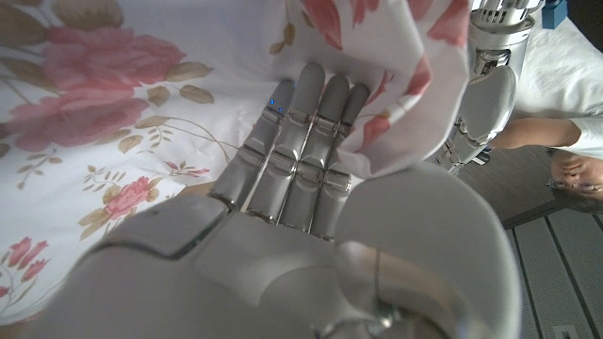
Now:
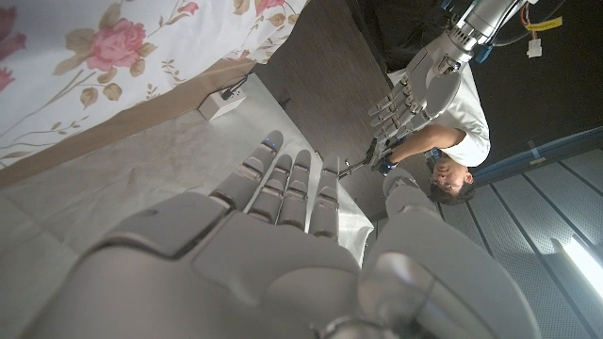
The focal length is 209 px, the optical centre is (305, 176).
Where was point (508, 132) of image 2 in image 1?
out of view
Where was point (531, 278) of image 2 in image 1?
out of view
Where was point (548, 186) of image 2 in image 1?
out of view
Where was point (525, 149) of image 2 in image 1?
out of view
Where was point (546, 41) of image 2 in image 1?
out of view
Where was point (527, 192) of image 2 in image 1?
out of view
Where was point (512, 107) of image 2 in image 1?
out of view
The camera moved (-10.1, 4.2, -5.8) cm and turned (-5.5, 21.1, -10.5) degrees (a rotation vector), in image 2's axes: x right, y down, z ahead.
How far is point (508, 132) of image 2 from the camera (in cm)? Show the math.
Same point in image 1: out of view, so can't triangulate
Estimated depth: about 155.0 cm
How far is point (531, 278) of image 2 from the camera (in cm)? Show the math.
Same point in image 1: out of view, so can't triangulate
Estimated depth: about 119.7 cm
